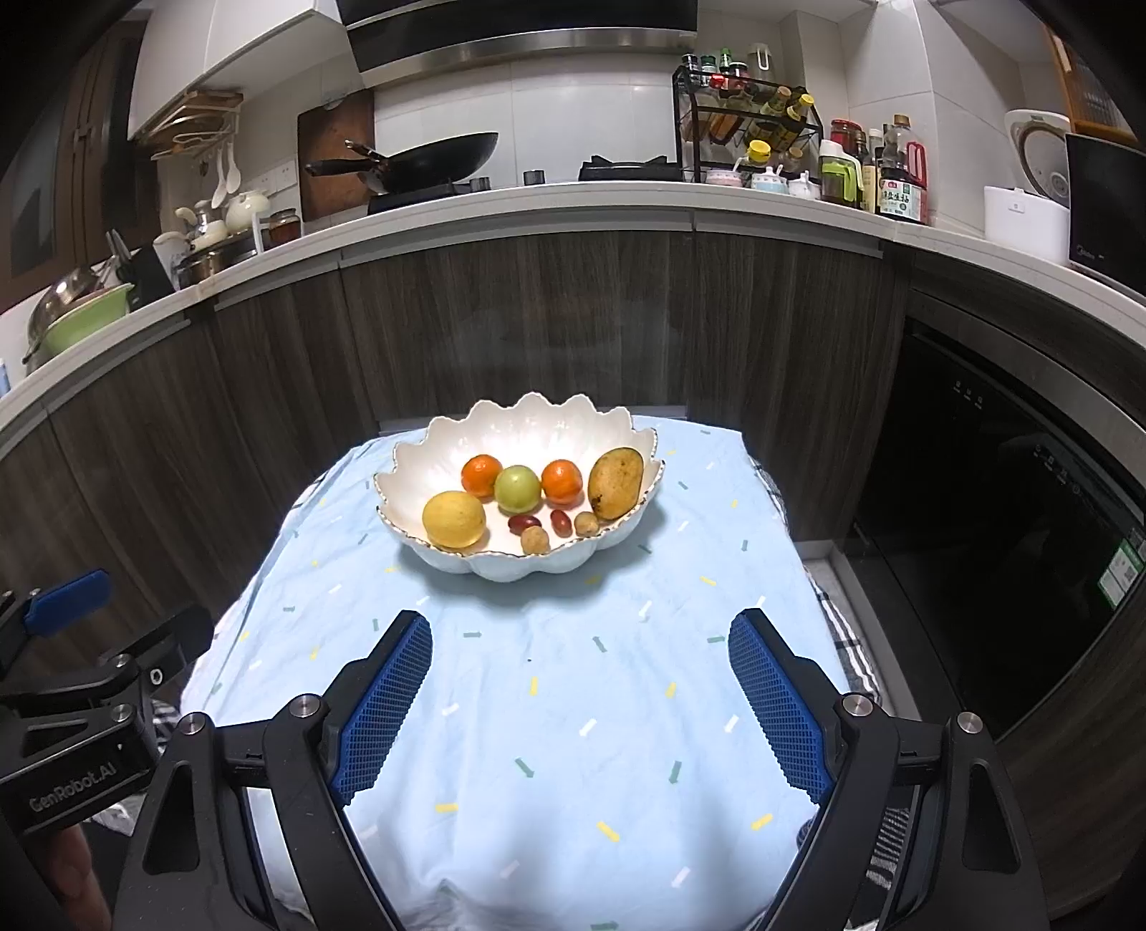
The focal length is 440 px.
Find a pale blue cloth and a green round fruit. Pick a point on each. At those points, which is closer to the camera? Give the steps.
Pale blue cloth: at (622, 642), depth ≈ 31.9 cm
Green round fruit: at (519, 486), depth ≈ 42.6 cm
Comparison: 31.9 < 42.6
Answer: pale blue cloth
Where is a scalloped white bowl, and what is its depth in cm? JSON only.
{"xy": [535, 431], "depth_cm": 52.6}
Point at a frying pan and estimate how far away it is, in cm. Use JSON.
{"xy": [448, 160], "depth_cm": 67.9}
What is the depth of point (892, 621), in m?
0.68
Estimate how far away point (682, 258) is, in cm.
60.1
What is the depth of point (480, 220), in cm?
57.0
